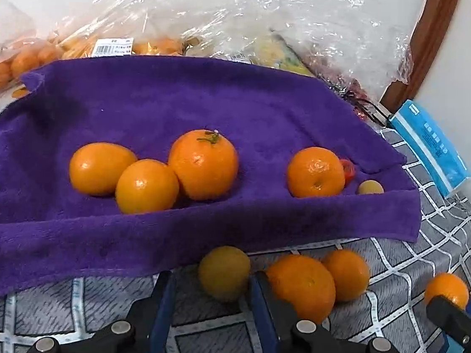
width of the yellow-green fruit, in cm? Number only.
2.4
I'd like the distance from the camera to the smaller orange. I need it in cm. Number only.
13.0
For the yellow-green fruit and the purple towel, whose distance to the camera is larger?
purple towel
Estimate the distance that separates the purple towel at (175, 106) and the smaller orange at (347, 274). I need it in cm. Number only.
20.2
